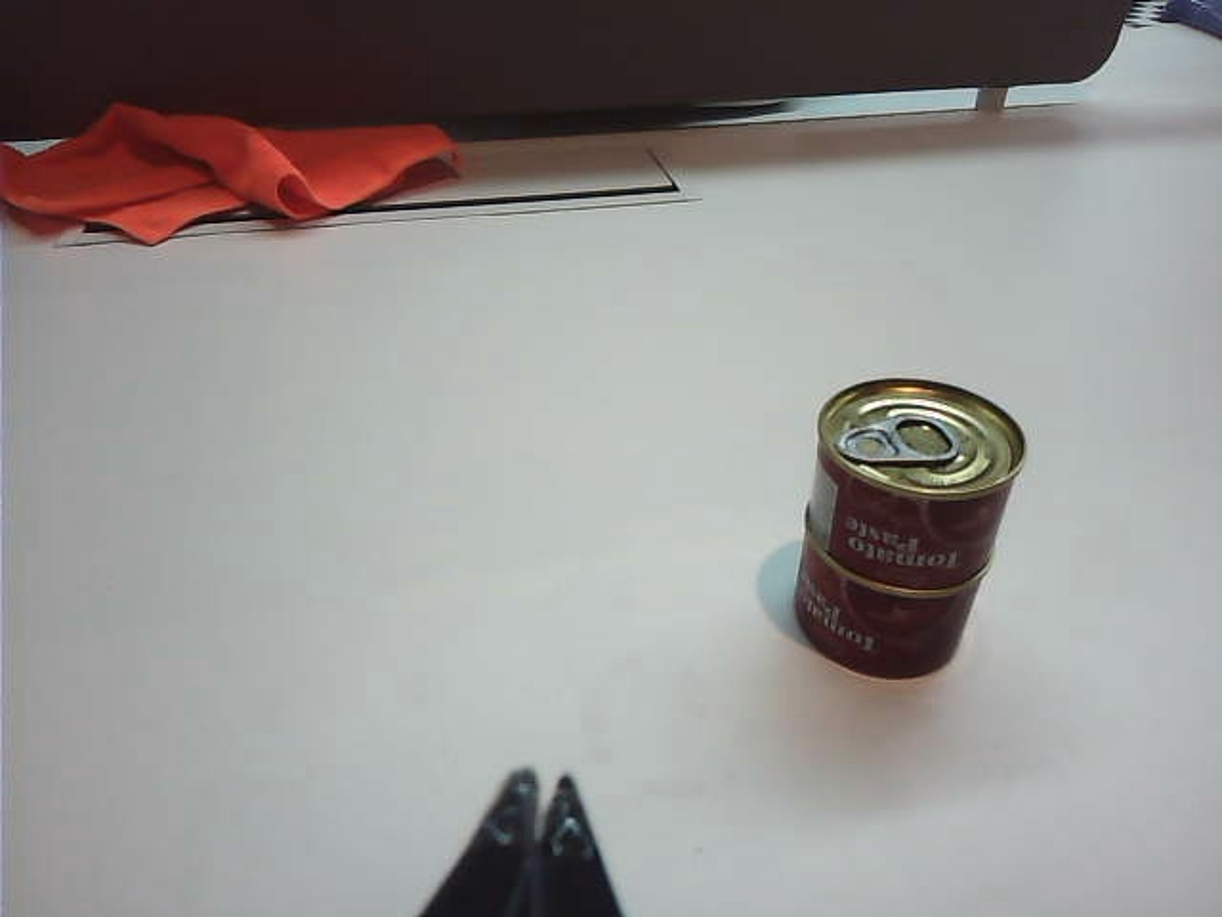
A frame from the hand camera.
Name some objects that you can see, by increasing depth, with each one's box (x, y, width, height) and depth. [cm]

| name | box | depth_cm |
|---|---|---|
| tomato paste can | [808, 378, 217, 210] | 22.4 |
| tomato paste can | [794, 525, 193, 153] | 25.2 |
| red cloth | [0, 103, 454, 142] | 57.7 |

